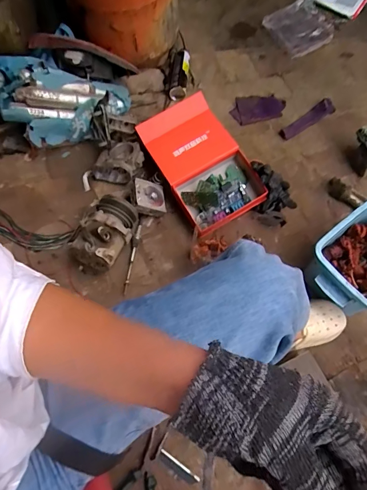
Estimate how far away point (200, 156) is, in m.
0.94
